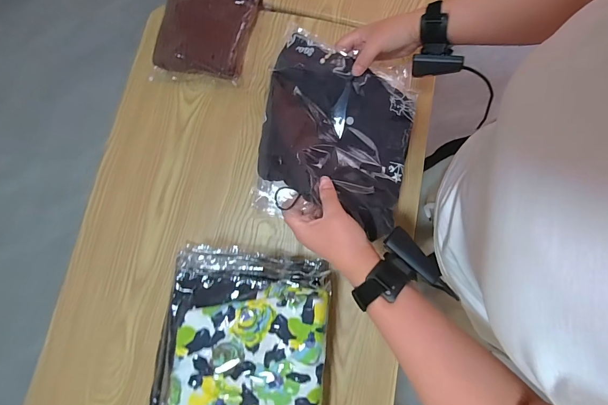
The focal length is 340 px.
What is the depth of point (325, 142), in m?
0.45
